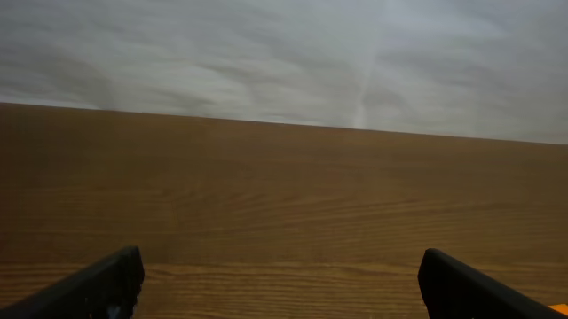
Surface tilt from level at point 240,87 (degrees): 89
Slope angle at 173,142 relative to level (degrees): 0
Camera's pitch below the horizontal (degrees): 30
